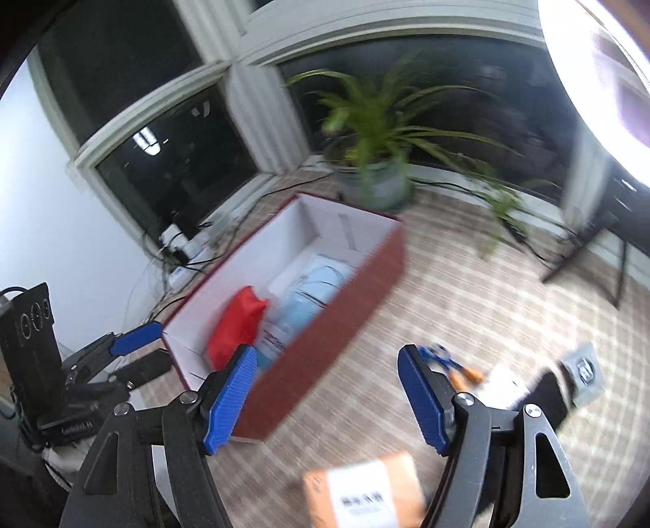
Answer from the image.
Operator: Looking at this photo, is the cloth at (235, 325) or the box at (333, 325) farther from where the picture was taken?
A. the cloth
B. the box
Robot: A
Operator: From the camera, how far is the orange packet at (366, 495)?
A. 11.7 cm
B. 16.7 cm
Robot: B
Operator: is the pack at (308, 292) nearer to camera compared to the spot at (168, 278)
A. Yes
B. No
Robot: A
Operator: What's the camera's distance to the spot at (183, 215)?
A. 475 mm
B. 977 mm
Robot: A
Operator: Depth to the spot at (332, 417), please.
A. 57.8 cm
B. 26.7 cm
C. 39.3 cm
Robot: B
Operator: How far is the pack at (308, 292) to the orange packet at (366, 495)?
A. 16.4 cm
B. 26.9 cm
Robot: B
